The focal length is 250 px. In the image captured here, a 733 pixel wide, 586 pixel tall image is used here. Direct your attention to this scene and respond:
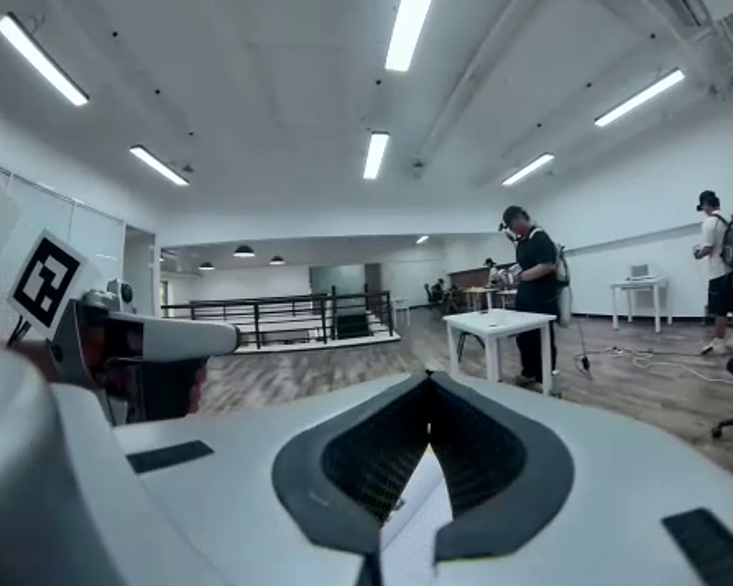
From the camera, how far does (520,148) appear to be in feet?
11.119

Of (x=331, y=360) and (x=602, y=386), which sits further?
(x=331, y=360)

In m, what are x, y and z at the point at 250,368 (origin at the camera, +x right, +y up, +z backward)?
(-1.822, -1.187, -3.893)

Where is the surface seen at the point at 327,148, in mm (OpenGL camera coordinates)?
(-793, 2533, -4061)

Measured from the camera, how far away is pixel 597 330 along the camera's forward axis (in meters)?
2.895

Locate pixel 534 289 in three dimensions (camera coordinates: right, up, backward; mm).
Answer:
(1451, -10, -1847)

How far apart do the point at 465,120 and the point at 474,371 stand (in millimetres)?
3559

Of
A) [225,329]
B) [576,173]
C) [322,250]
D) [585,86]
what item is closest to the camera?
[225,329]

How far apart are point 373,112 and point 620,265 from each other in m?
4.927

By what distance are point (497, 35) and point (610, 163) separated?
321.2 cm

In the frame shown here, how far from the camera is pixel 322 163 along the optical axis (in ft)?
15.302

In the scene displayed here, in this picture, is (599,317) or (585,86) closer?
(585,86)

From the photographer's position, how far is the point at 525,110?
8.127 feet

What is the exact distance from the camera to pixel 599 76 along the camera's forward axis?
144.2 cm

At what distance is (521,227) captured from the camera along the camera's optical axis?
6.142 feet

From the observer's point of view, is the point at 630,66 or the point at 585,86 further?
the point at 585,86

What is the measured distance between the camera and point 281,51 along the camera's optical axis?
2077 millimetres

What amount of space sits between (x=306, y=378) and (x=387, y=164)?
4.026 meters

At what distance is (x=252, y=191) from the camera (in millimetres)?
4647

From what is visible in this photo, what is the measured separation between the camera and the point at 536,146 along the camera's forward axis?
10.501ft

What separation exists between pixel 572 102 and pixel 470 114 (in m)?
1.536

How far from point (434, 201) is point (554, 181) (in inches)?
109.07

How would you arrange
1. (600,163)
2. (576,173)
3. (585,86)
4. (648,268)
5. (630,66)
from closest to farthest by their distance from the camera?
(630,66) → (585,86) → (648,268) → (600,163) → (576,173)
